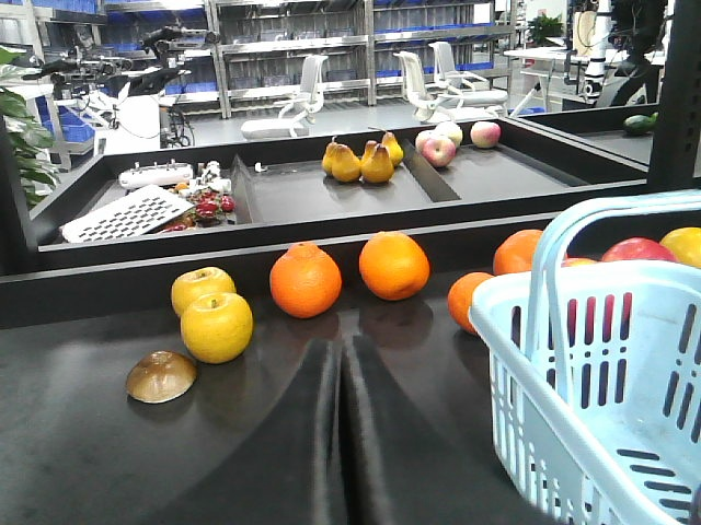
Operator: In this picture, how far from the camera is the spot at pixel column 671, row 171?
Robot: 863 millimeters
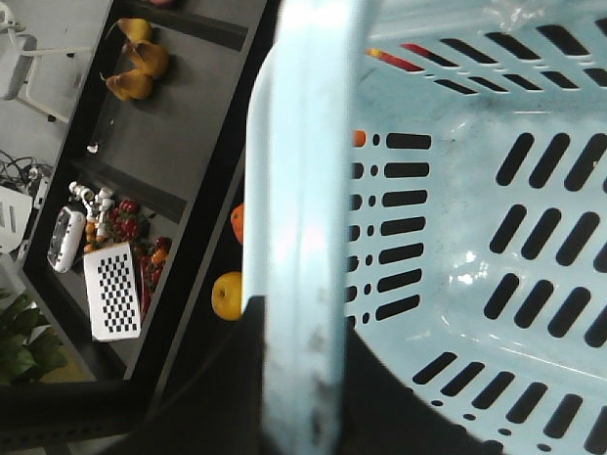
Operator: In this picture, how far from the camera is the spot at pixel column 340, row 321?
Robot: 81 millimeters
